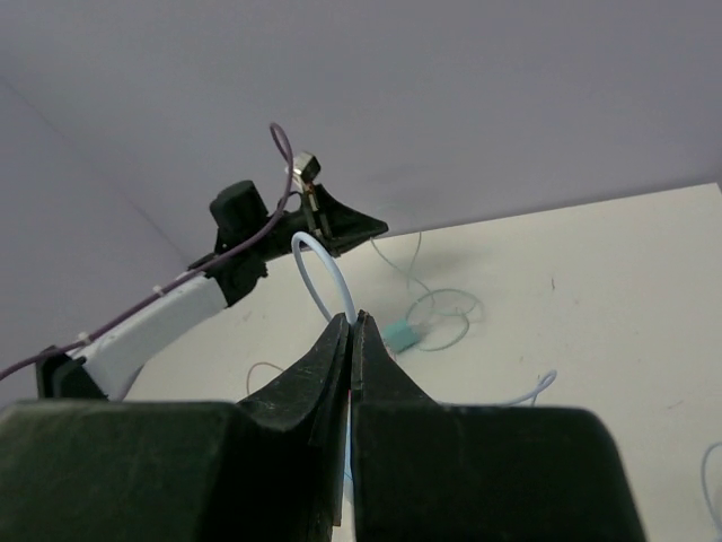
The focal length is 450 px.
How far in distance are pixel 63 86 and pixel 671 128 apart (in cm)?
102.7

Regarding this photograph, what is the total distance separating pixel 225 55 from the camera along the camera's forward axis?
69.3 centimetres

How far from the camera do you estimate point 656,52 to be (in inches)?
22.47

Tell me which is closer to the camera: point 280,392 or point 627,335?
point 280,392

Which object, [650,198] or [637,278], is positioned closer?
[637,278]

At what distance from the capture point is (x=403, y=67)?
65.0 cm

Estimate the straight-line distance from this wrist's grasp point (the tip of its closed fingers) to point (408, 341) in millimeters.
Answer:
564

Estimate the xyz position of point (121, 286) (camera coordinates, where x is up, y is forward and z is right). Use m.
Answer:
(-0.039, 0.985, -0.557)

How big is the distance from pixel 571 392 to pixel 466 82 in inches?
17.81

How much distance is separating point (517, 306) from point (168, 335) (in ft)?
1.596

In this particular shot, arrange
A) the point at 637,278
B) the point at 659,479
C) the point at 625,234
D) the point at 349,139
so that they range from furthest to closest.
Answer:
1. the point at 349,139
2. the point at 625,234
3. the point at 637,278
4. the point at 659,479

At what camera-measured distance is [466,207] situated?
0.824 meters

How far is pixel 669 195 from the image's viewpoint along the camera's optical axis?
2.254ft

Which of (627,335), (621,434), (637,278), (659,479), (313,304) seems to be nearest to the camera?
(659,479)

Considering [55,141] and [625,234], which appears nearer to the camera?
[625,234]

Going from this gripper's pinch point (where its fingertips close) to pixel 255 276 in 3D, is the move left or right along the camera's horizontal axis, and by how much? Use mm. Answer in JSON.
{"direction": "left", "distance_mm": 154}

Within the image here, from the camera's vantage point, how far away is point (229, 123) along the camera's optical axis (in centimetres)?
79.3

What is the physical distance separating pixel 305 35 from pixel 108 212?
634 millimetres

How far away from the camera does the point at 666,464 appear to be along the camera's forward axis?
463mm

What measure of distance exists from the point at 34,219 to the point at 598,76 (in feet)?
3.302

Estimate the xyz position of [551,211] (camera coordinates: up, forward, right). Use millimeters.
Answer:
(99, 768, 314)

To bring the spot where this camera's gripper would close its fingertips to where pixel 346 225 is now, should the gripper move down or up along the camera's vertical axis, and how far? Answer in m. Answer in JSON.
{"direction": "up", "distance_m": 0.081}

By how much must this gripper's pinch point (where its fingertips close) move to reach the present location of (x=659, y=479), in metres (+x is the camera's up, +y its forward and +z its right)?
(-0.201, 0.308, 0.307)

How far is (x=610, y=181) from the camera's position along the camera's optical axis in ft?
2.380

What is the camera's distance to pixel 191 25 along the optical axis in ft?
2.188

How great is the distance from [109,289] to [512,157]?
2.839ft

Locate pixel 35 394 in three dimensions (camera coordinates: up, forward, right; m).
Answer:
(-0.229, 0.800, -0.610)
